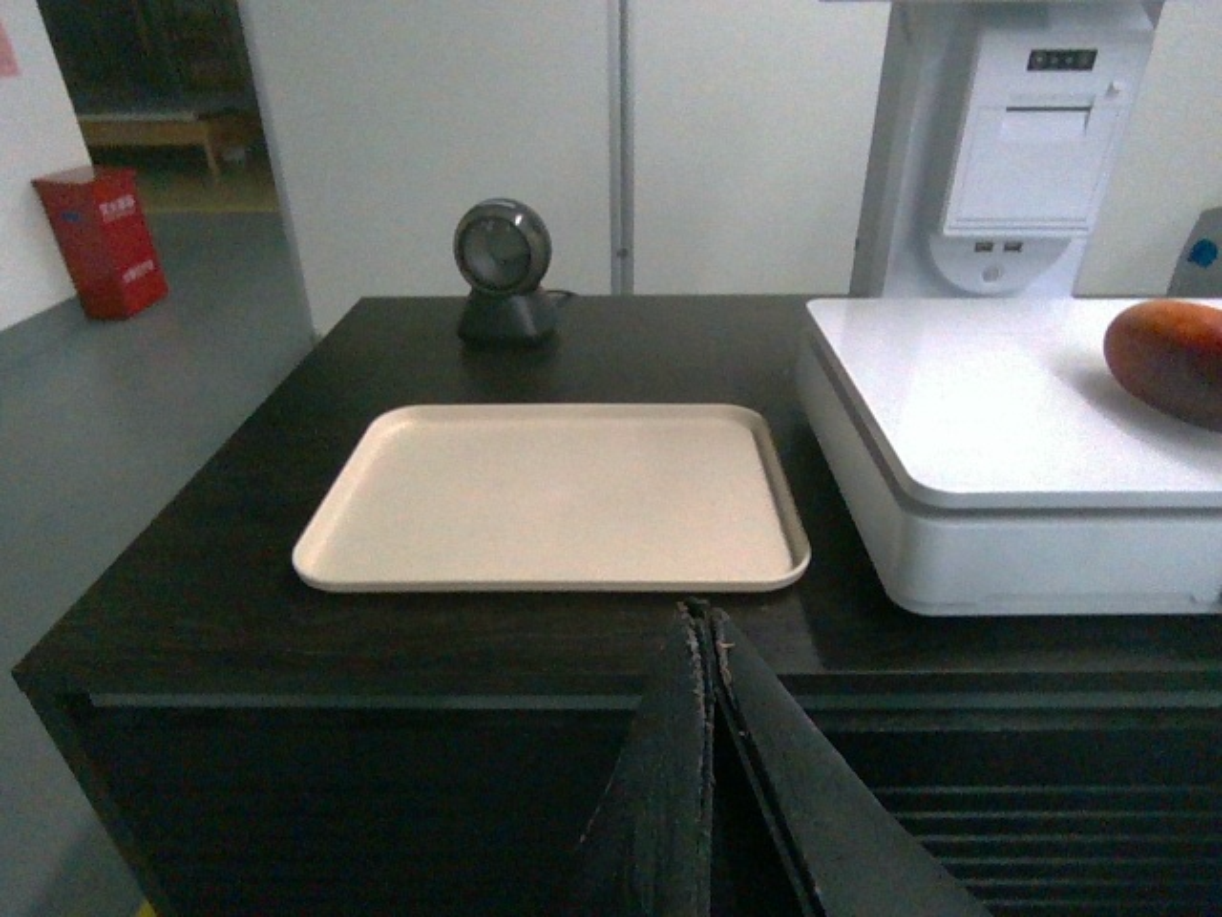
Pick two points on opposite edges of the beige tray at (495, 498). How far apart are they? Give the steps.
Physical size ≈ 30.0 cm
Edge pixels: (325, 498), (791, 498)
Size in the image = 791 - 325 = 466 px
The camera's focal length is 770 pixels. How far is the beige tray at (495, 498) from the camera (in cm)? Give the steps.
Depth = focal length × physical size / size in the image = 770 × 30.0 / 466 = 49.6 cm
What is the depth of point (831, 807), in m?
0.066
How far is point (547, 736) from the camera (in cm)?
38.8
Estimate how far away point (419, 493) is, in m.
0.516
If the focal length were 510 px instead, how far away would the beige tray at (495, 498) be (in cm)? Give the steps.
Depth = focal length × physical size / size in the image = 510 × 30.0 / 466 = 32.8 cm
